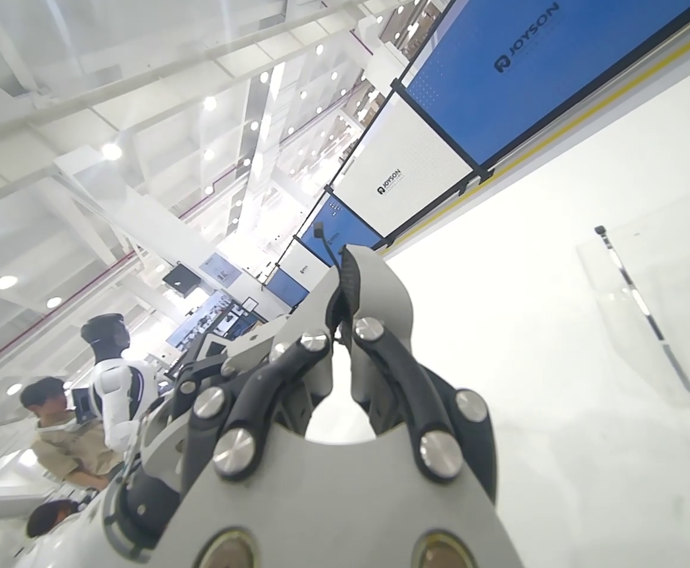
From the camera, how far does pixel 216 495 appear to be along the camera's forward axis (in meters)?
0.055

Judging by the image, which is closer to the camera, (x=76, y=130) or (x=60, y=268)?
(x=76, y=130)

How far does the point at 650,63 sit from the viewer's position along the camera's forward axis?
4.345ft

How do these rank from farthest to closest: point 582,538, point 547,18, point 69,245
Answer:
point 69,245, point 547,18, point 582,538

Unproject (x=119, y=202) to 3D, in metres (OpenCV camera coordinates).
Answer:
(-3.084, -1.145, 3.754)

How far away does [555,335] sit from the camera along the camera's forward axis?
20.0 centimetres

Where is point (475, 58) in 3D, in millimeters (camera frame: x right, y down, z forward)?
(850, -1467, 1562)

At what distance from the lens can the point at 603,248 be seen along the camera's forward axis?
0.208m

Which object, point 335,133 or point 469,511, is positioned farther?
point 335,133

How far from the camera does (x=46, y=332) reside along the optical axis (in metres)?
4.362

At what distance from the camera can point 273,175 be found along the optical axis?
18.687 ft

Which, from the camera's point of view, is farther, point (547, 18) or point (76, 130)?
point (76, 130)

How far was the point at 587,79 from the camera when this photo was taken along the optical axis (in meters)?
1.457

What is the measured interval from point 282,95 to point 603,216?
5840mm

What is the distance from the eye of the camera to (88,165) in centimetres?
320.1

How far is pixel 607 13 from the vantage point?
4.068 feet

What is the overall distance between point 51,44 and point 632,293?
4.374 metres

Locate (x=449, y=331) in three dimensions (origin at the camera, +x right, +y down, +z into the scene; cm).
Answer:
(12.4, 5.5, 31.0)

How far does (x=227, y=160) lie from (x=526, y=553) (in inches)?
232.23

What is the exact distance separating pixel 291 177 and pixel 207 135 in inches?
68.95

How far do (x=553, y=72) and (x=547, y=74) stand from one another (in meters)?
0.034

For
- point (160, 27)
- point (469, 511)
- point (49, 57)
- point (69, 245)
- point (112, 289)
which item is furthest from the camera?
point (112, 289)

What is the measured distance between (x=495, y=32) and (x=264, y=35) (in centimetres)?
406.4
